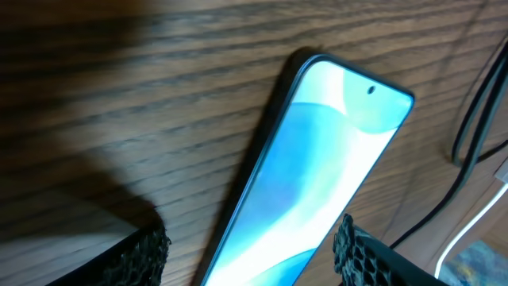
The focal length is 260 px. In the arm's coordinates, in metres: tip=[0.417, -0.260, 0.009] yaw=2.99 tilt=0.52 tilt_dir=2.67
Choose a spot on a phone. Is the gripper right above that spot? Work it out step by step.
Phone: at (337, 111)
Going straight down, the gripper lands at: (239, 213)
Error right in the picture ~ 0.041 m
Error up in the picture ~ 0.037 m
Picture right, in the arm's axes = (cos(yaw), sin(yaw)) = (cos(2.99), sin(2.99)) = (-0.989, 0.151)
Picture up, in the arm's axes = (-sin(yaw), cos(yaw)) = (-0.151, -0.989)
Move = error right * picture right + error up * picture up = 0.041 * (-0.989, 0.151) + 0.037 * (-0.151, -0.989) = (-0.046, -0.030) m
Target = tip + move = (0.417, -0.260) + (-0.046, -0.030) = (0.371, -0.290) m
Length of the move = sqrt((-0.046)**2 + (-0.030)**2) = 0.055 m
Lined up (within 0.02 m)? 0.055 >= 0.02, so no
